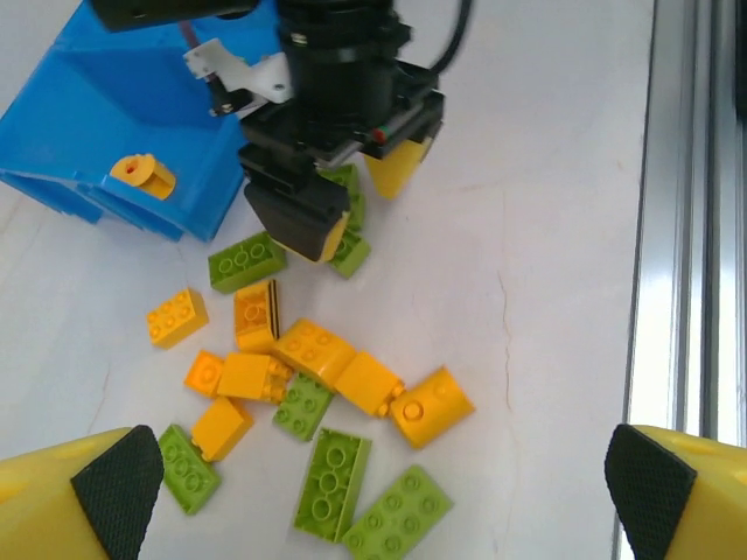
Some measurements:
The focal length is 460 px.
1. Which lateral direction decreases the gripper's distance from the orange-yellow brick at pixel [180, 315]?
left
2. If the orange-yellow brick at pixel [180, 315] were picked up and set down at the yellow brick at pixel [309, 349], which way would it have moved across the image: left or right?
right
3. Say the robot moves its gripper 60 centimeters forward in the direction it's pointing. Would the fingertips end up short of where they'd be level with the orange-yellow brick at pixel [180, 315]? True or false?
False
